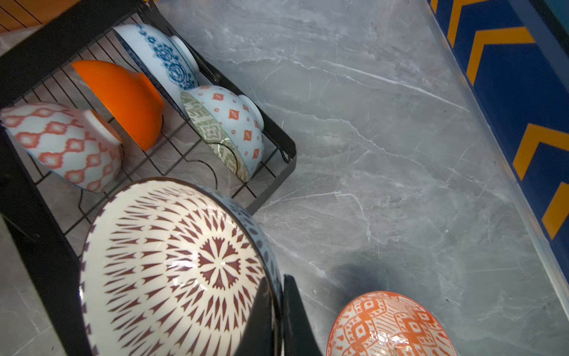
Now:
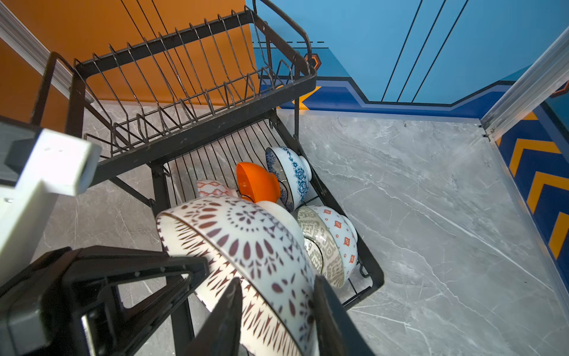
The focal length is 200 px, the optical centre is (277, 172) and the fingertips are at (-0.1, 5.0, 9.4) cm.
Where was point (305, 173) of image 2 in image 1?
[176, 52]
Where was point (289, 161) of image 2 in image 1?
[139, 36]
